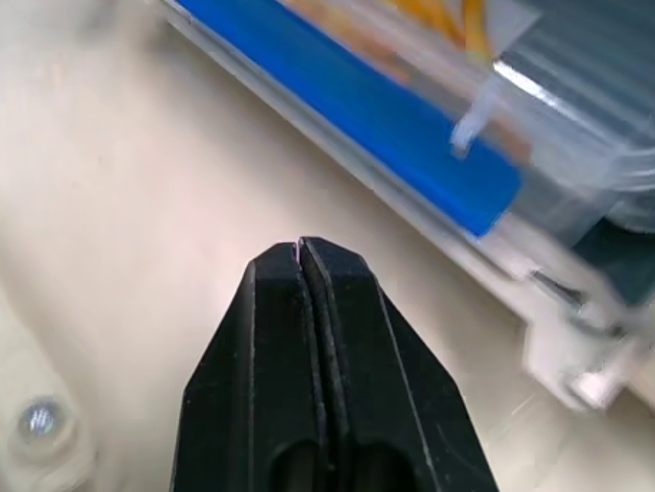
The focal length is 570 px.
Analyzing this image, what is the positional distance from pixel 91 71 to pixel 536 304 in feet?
0.666

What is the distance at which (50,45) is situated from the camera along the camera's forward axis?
24.9 centimetres

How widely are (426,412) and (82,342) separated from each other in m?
0.128

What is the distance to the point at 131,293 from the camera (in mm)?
177

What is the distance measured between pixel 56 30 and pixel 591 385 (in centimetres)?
26.1

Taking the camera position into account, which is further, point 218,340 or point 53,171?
point 53,171

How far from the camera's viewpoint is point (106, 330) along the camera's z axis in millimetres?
166

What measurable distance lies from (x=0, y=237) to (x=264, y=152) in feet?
0.335

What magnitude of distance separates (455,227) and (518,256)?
19mm

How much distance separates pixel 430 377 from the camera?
0.219ft

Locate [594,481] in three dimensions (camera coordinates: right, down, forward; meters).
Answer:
(0.075, 0.066, 0.172)

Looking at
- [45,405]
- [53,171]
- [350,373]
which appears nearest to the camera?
[350,373]

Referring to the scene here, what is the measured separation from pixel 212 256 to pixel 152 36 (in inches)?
5.31

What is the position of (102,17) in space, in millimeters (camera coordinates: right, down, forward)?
(-112, -114, 269)

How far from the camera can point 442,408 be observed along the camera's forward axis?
6.4 cm

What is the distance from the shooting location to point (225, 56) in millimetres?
223

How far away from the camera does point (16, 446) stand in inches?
5.57

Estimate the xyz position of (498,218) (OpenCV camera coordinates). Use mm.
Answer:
(46, -8, 161)

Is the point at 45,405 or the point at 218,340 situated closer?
the point at 218,340

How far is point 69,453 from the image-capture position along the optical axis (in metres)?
0.143

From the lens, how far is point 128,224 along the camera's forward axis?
7.66 inches

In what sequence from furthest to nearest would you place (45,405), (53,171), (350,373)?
(53,171) → (45,405) → (350,373)
